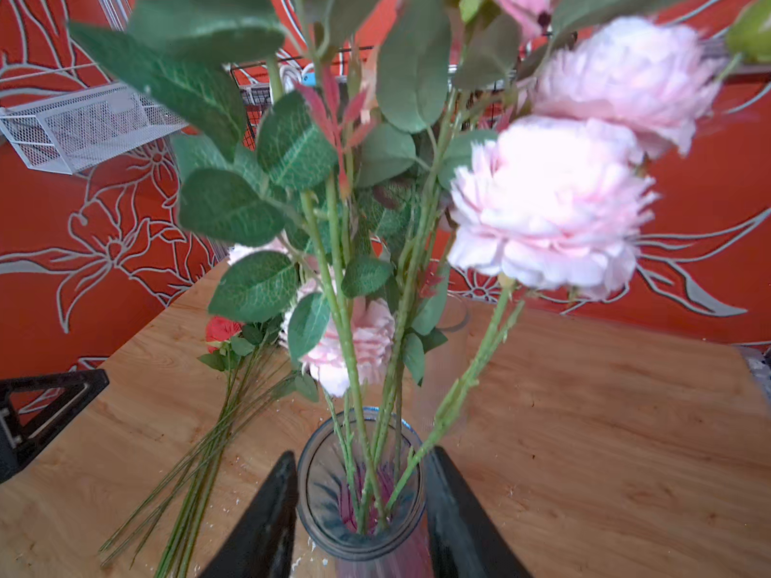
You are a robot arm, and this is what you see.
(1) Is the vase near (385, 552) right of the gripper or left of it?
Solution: right
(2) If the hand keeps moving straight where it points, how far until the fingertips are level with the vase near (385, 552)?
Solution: about 0.048 metres
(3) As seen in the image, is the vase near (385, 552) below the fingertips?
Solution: yes
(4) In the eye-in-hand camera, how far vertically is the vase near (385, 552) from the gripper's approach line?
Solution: down 0.150 metres
